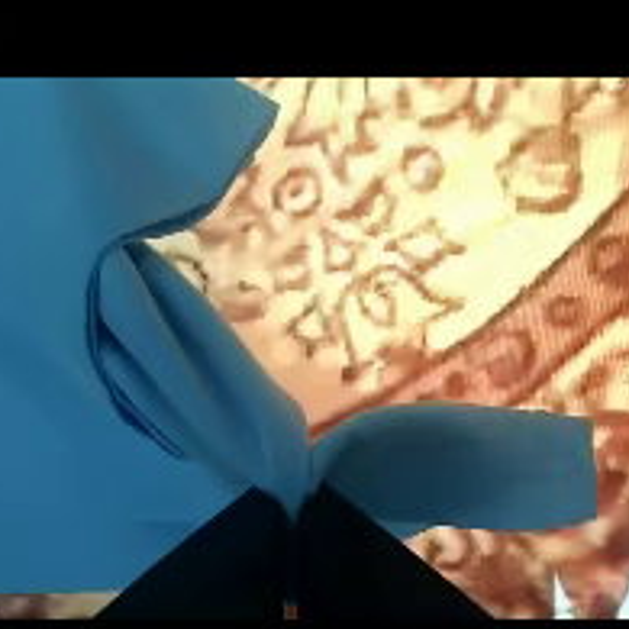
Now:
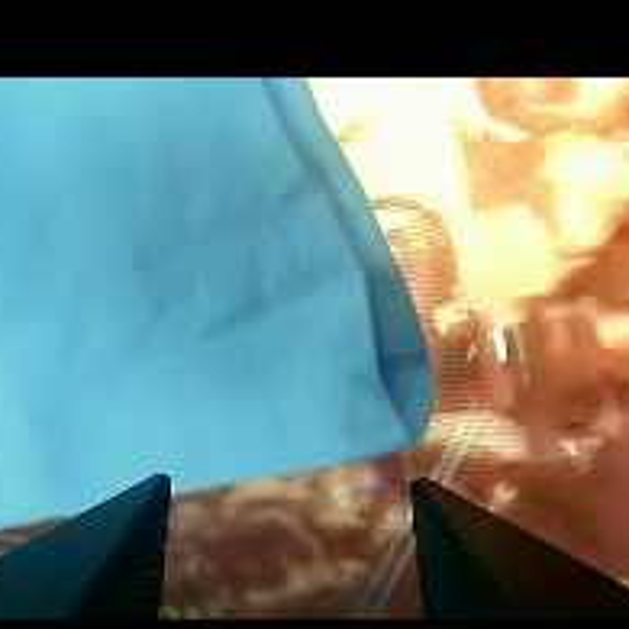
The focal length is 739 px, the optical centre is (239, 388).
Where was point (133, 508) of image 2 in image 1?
on the gripper
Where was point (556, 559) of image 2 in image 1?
on the gripper
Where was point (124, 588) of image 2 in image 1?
on the gripper
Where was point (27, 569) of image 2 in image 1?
on the gripper
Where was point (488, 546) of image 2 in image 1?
on the gripper
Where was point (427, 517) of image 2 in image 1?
on the gripper
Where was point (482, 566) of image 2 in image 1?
on the gripper
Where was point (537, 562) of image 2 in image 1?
on the gripper
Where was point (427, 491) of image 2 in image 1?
on the gripper
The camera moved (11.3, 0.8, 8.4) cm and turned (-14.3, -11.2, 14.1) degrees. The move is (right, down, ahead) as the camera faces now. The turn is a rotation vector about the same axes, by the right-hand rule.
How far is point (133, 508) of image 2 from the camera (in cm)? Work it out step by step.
Same point in image 1: it moves with the camera, so can't triangulate
Depth by eye ≈ 14.5 cm
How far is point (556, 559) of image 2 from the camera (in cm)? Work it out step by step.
Same point in image 1: it moves with the camera, so can't triangulate
Depth by eye ≈ 11.9 cm
